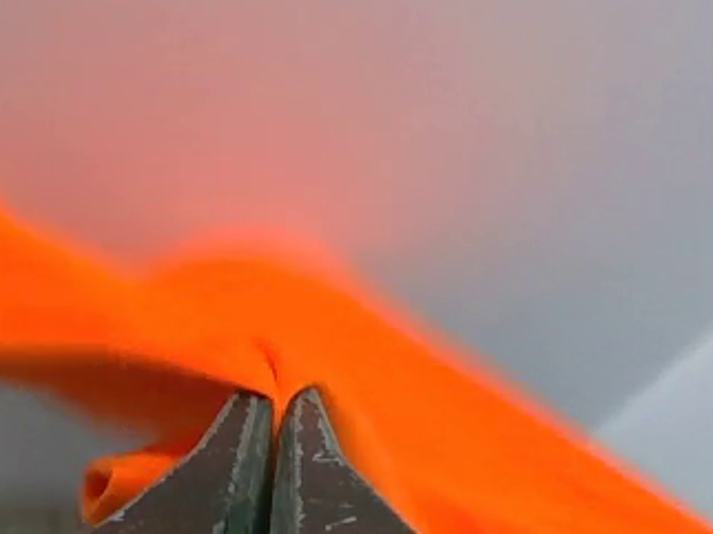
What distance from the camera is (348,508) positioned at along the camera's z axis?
9.0cm

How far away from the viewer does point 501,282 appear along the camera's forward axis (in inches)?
30.10

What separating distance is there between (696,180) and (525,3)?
0.29 m

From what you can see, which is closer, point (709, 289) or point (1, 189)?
point (1, 189)

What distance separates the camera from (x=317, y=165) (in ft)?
1.94

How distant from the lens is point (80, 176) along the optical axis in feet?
1.73

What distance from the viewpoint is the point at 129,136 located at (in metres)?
0.52

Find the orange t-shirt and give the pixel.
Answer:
(344,362)

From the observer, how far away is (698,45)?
2.150 feet

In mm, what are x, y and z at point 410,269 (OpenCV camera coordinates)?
(43, 2, 706)

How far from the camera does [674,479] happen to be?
3.233ft

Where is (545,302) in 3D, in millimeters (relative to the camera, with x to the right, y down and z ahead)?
(175, 33, 813)

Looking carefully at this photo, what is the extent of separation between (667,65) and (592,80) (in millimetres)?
64

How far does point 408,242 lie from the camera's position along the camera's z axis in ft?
2.24

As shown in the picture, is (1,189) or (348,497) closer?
(348,497)

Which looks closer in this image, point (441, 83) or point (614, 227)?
point (441, 83)

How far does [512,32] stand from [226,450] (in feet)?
1.70

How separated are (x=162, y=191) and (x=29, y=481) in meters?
0.32
